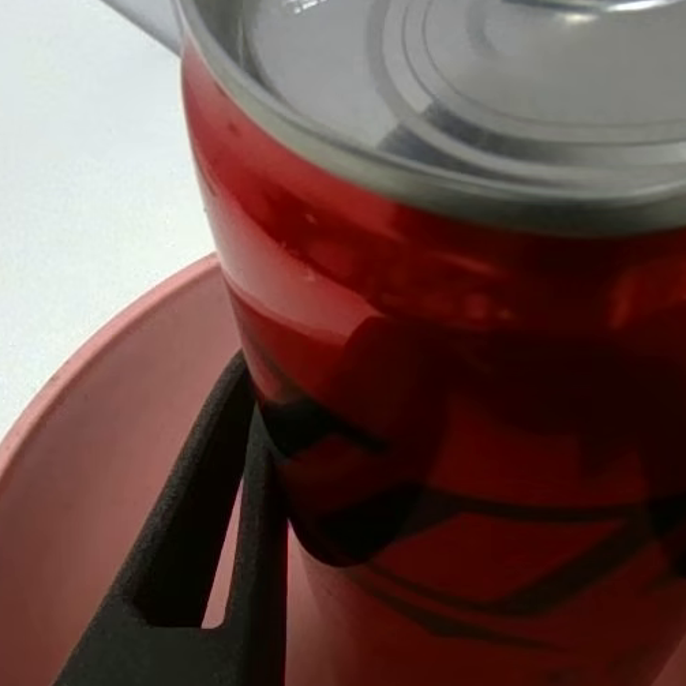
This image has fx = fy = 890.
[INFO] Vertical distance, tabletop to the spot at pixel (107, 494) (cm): 6.1
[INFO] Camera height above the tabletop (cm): 19.3
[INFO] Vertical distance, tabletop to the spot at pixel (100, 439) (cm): 6.7
